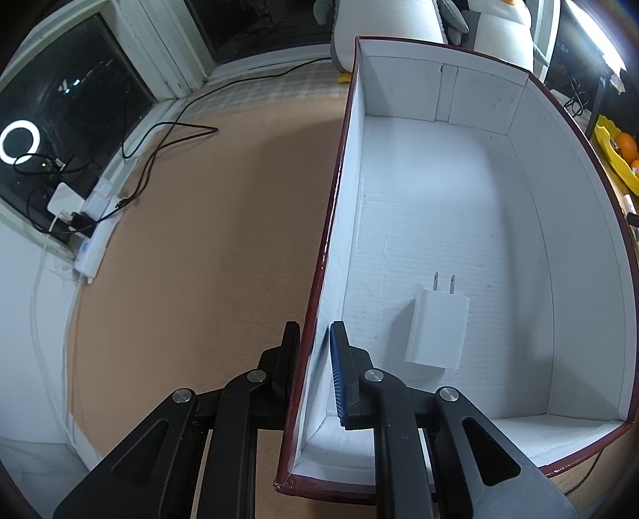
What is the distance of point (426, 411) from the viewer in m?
0.064

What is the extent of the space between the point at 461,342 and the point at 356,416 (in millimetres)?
99

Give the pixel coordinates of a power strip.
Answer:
[95, 239]

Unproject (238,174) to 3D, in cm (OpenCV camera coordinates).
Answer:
(-8.3, -9.9, 24.4)

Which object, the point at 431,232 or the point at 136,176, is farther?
the point at 136,176

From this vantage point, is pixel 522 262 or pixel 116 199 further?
pixel 116 199

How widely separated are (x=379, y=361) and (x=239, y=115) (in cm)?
35.4

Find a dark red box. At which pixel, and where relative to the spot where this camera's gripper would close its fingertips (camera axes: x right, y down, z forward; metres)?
(331, 223), offset (0.007, -0.051, -0.037)

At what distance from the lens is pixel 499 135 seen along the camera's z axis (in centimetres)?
20.6

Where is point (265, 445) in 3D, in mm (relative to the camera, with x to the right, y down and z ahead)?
(-36, 133, 143)

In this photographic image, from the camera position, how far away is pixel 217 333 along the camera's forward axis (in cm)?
18.1

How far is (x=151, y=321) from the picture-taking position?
198 mm

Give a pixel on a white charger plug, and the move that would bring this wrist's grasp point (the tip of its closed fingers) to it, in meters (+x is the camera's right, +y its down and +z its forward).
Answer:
(437, 331), offset (0.075, 0.005, 0.002)

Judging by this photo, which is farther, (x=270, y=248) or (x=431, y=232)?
(x=270, y=248)

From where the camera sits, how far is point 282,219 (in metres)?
0.210

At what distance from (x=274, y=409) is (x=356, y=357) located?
0.037 metres

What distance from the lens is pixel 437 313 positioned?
136mm

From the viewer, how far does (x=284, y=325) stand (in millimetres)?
175

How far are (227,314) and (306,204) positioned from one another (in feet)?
0.377

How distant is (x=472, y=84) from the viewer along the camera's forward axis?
0.162 meters
